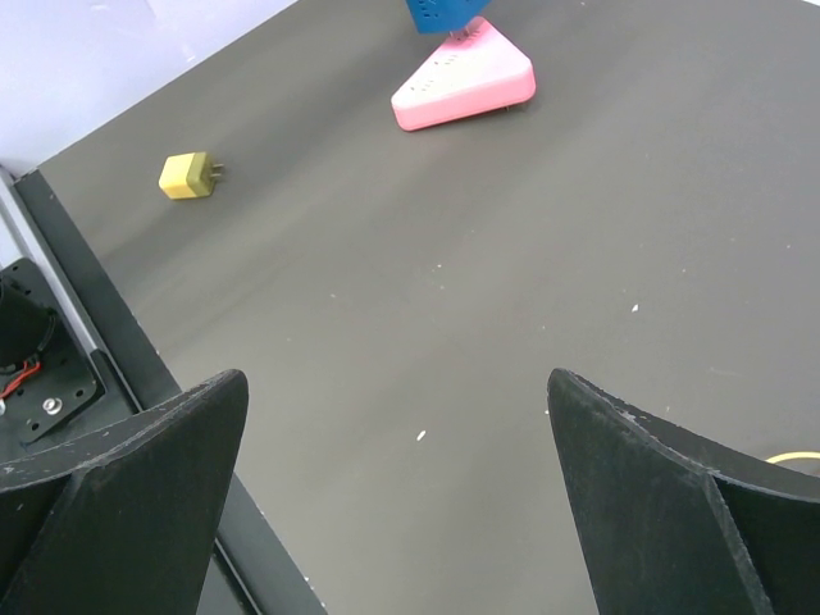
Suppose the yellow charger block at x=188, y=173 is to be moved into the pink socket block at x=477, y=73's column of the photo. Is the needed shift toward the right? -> yes
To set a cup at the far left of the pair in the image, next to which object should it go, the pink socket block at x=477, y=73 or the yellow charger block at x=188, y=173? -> the yellow charger block
